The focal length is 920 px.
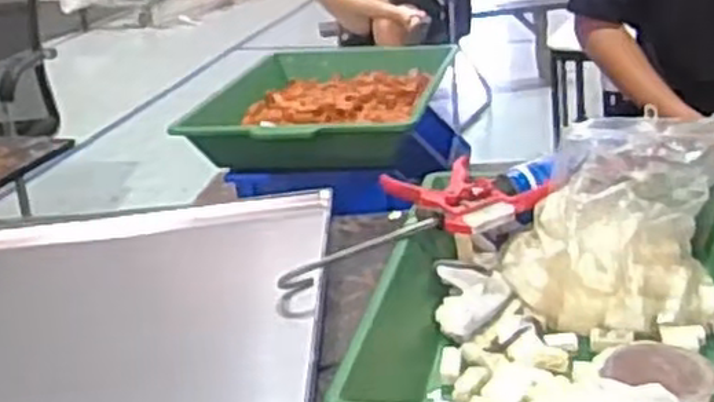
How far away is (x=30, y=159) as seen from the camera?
157.0 cm

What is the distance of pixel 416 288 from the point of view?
0.942 metres

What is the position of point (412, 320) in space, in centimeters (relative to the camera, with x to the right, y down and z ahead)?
(5.5, 11.7, 91.4)

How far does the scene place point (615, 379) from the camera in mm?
730

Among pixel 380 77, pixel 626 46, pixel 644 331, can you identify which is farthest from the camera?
pixel 380 77

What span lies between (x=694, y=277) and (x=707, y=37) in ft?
2.122

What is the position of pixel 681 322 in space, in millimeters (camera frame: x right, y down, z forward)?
(304, 114, 853)

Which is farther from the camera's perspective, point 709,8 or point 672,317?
point 709,8

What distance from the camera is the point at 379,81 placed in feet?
5.353

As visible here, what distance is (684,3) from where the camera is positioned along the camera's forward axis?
1389mm

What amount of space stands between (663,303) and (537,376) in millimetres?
149

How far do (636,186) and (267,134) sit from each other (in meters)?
0.594

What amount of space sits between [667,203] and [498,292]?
0.206 m

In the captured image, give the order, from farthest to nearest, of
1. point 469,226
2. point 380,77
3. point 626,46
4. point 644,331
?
1. point 380,77
2. point 626,46
3. point 469,226
4. point 644,331

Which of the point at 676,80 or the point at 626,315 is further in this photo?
the point at 676,80

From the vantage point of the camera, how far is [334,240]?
3.823 ft

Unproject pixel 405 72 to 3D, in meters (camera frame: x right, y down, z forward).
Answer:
(0.089, -0.234, 1.668)

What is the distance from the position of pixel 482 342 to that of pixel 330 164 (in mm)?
580

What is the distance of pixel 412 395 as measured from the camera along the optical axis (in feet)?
2.699

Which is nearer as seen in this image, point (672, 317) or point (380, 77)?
point (672, 317)

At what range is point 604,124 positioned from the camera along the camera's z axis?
102.2 centimetres

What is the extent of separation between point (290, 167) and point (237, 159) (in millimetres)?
81

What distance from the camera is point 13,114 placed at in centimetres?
268.5
